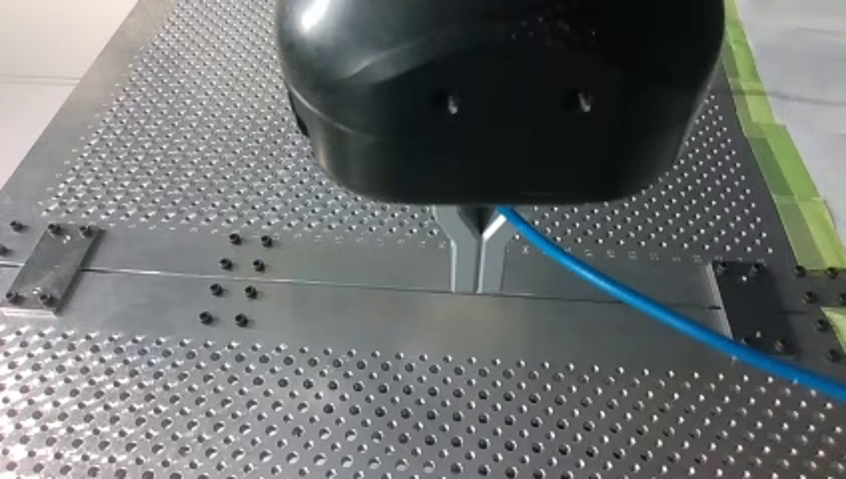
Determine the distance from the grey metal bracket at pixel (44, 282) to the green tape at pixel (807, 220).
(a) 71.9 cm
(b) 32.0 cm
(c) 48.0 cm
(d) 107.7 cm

a

